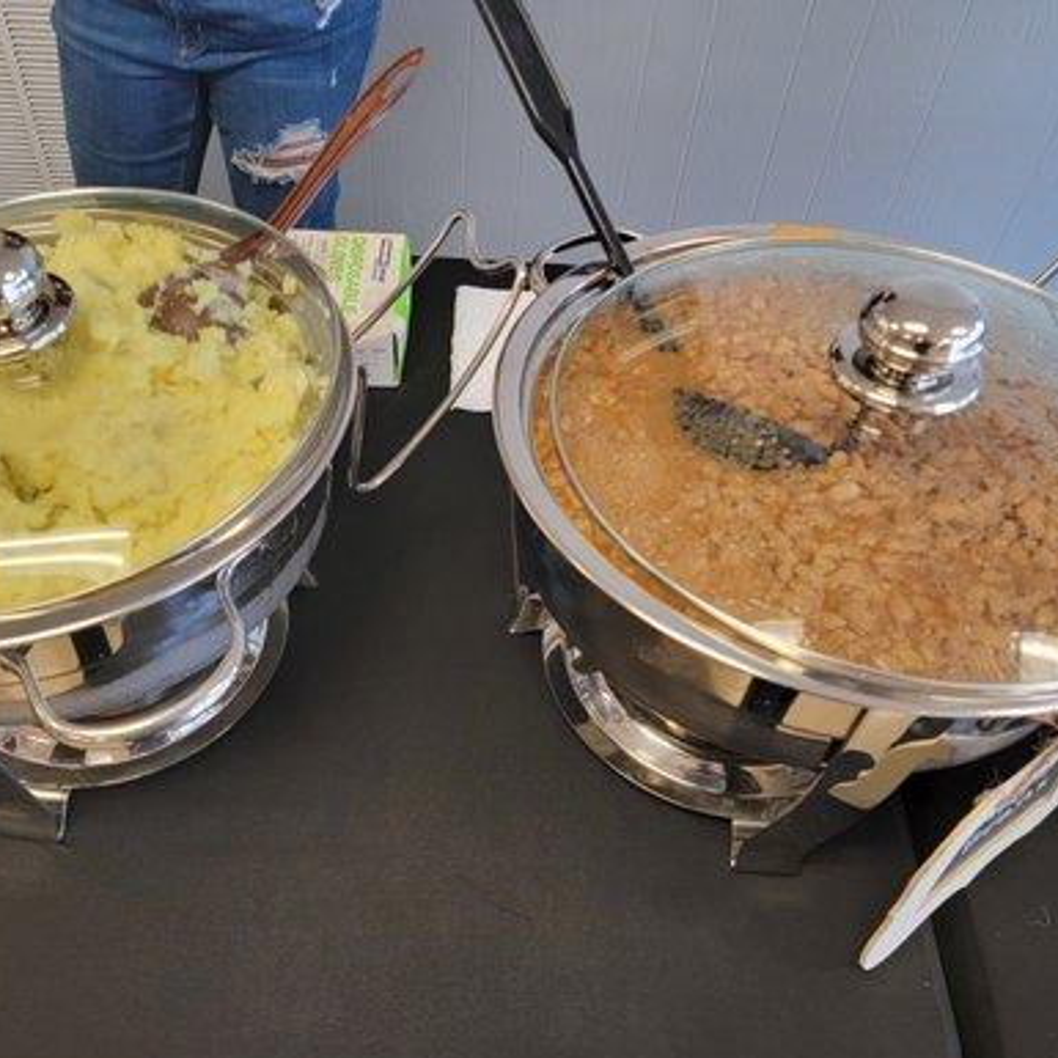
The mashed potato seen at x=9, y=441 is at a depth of 70.6 cm.
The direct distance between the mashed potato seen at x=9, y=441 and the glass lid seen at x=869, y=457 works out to 43.5 cm.
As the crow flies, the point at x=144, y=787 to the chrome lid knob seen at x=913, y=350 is 46.8 cm.
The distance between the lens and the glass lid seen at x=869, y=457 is 70.2 cm.
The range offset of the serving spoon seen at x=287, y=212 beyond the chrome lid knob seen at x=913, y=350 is 10.6 cm.
